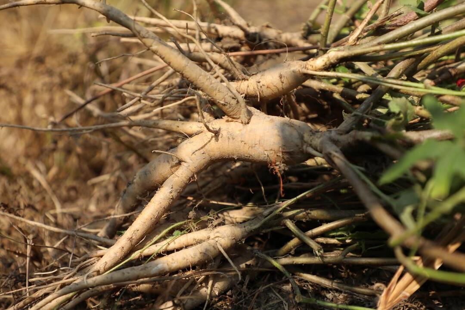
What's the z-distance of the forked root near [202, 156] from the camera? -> 53.6 cm
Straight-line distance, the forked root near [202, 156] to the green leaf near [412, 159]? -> 23.5 cm
